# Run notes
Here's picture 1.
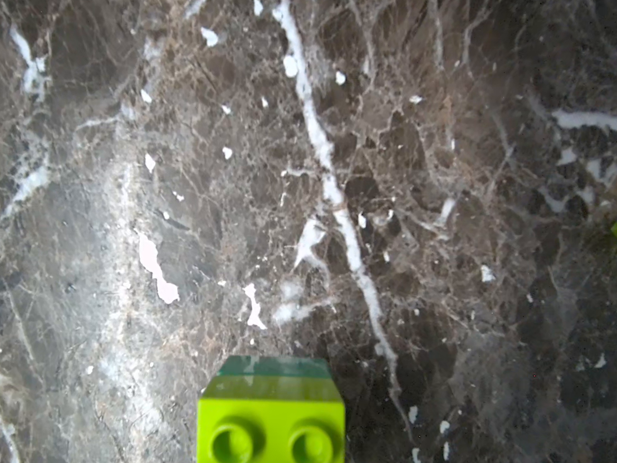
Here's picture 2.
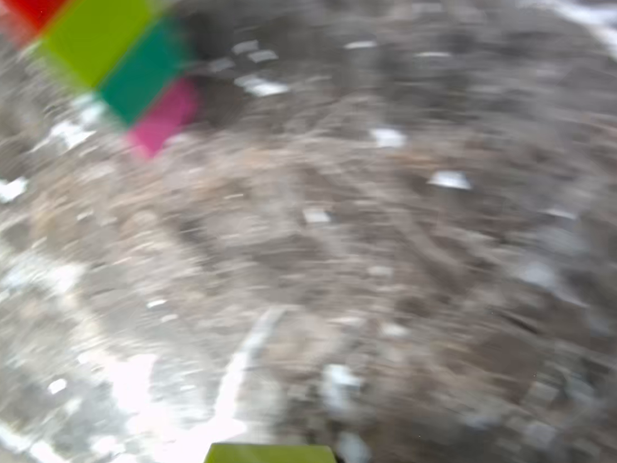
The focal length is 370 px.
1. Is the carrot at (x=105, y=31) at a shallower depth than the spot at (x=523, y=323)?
yes
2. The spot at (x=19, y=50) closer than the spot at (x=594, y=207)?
no
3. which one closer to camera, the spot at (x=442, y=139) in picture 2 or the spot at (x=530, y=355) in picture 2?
Between the spot at (x=442, y=139) in picture 2 and the spot at (x=530, y=355) in picture 2, the lens is nearest to the spot at (x=530, y=355) in picture 2.
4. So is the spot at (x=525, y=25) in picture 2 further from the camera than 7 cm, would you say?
yes
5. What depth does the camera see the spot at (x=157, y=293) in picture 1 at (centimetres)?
The spot at (x=157, y=293) in picture 1 lies at roughly 15.2 cm from the camera.
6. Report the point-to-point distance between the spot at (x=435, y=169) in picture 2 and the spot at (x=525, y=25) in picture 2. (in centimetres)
The distance separating the spot at (x=435, y=169) in picture 2 and the spot at (x=525, y=25) in picture 2 is roughly 6.5 cm.
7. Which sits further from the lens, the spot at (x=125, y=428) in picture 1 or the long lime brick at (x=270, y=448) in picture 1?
Between the long lime brick at (x=270, y=448) in picture 1 and the spot at (x=125, y=428) in picture 1, the greater distance from the camera belongs to the spot at (x=125, y=428) in picture 1.
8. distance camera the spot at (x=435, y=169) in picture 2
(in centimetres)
The spot at (x=435, y=169) in picture 2 lies at roughly 15.2 cm from the camera.
